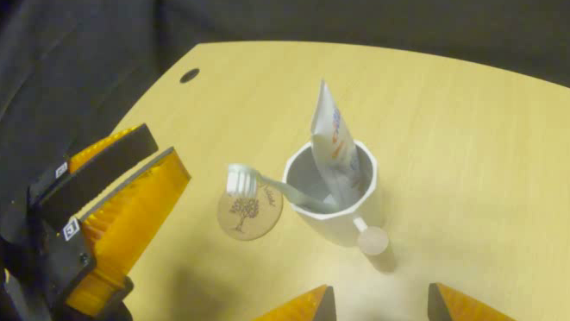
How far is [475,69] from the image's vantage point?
0.353 meters

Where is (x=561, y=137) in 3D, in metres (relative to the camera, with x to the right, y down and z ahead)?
(0.358, -0.042, 0.228)

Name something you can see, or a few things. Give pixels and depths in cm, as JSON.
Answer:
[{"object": "coaster", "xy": [249, 211], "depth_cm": 33.1}, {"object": "white cup", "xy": [340, 219], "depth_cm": 19.4}]

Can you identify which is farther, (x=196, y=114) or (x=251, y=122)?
(x=196, y=114)

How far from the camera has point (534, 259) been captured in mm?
175

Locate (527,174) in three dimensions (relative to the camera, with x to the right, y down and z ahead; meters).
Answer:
(0.274, 0.017, 0.227)

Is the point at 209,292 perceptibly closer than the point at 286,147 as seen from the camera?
Yes

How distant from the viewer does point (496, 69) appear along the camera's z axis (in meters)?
0.340

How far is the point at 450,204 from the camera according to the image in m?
0.250

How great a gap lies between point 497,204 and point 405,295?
15.1cm

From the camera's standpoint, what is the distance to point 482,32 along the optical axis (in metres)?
0.342

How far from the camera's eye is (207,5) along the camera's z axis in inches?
25.87

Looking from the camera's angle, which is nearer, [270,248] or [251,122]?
[270,248]

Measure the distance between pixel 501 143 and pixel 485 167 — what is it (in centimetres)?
5.1

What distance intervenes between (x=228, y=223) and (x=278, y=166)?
104 mm

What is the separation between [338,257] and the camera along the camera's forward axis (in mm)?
264

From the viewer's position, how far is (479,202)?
237mm

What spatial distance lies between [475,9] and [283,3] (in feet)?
1.342
